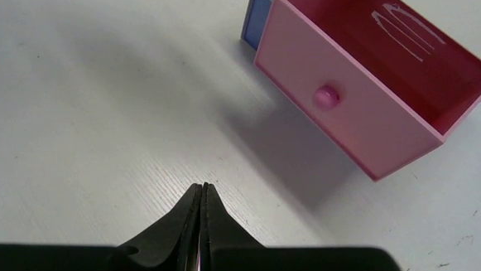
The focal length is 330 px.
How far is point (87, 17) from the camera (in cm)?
40.1
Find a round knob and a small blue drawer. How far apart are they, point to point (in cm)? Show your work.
Round knob: pixel (327, 97), depth ≈ 24.1 cm
Small blue drawer: pixel (259, 6), depth ≈ 35.5 cm
Difference in the image plane ≈ 12.6 cm
Depth difference = 35.5 - 24.1 = 11.4 cm
Distance = √(difference in the image plane² + depth difference²) = √(12.6² + 11.4²) = 17.0 cm
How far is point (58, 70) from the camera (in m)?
0.365
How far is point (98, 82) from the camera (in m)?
0.365
